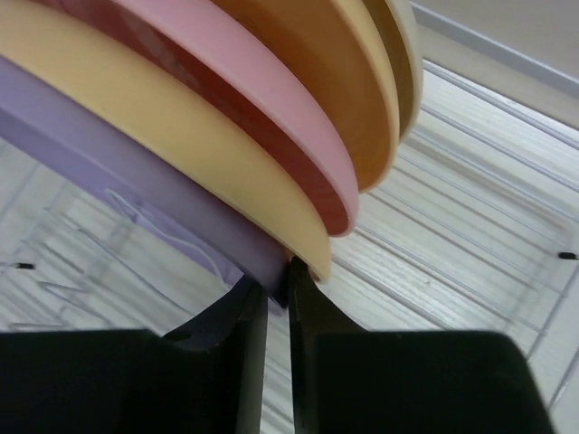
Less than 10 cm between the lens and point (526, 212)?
no
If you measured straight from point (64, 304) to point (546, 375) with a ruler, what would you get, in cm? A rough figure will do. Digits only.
38
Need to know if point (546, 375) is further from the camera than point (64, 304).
no
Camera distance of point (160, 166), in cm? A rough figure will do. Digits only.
9
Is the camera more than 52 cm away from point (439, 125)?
no
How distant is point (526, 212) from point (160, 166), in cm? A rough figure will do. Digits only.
28
